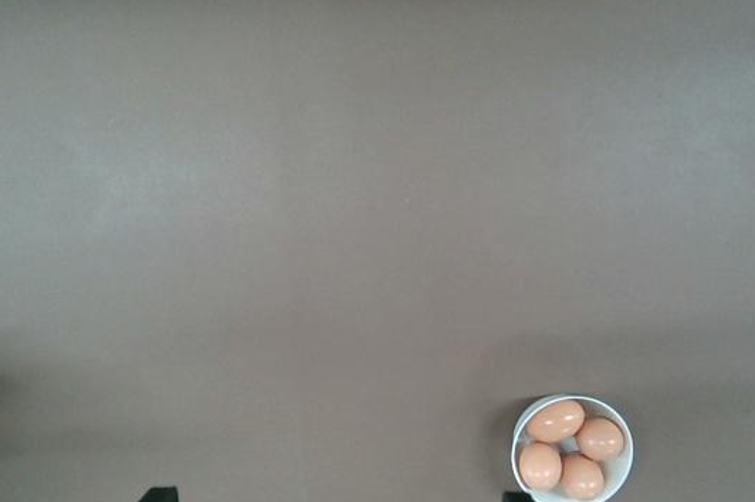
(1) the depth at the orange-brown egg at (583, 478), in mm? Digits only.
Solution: 532
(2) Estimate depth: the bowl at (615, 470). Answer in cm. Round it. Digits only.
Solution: 55
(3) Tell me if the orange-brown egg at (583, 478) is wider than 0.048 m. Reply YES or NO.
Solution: NO.
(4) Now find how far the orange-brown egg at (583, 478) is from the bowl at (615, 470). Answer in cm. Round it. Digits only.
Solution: 4
